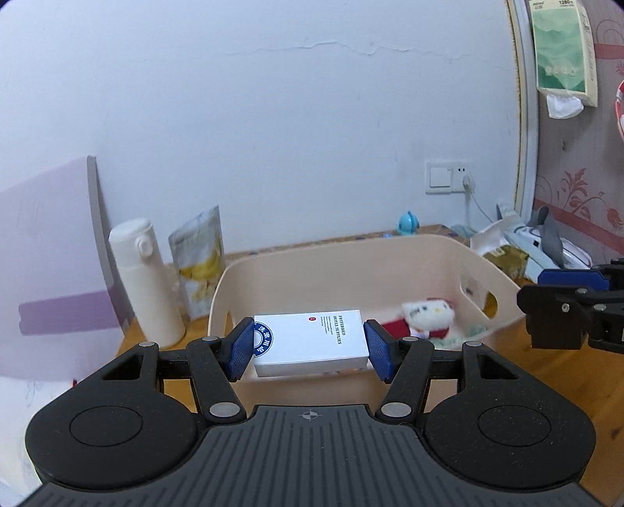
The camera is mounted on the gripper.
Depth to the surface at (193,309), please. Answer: 43.1 centimetres
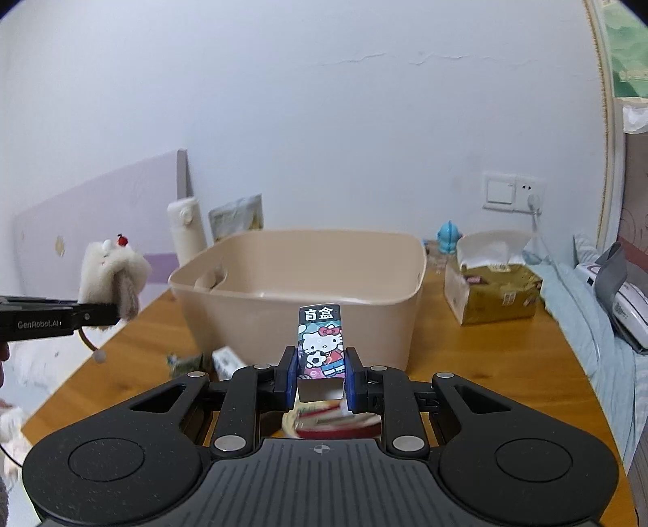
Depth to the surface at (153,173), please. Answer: 75.5 centimetres
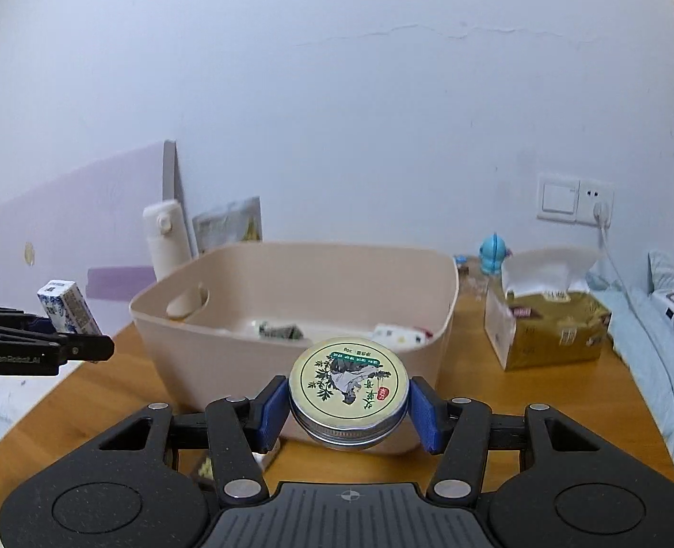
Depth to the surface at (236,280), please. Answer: 46.9 centimetres
